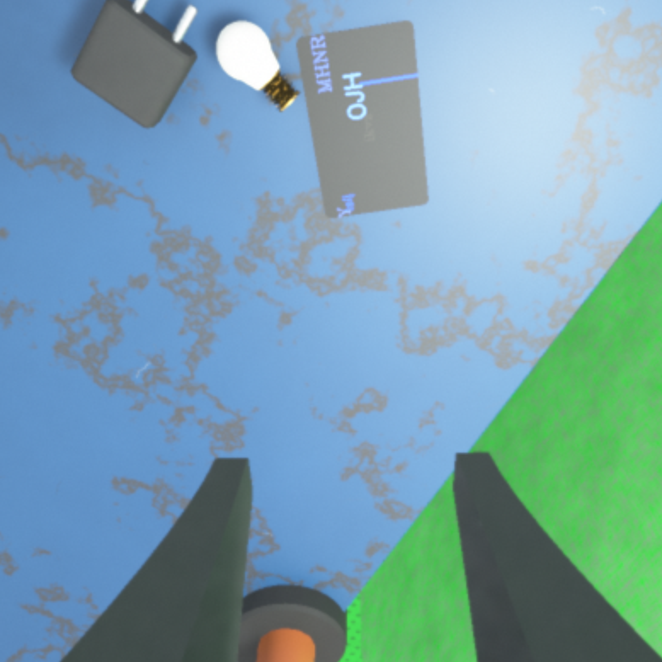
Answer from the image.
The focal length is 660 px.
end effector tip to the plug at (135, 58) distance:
23.7 centimeters
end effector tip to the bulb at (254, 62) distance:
22.4 centimeters
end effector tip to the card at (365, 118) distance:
23.7 centimeters
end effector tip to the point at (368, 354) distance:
26.3 centimeters
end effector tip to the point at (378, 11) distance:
24.6 centimeters
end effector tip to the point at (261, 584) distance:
39.5 centimeters
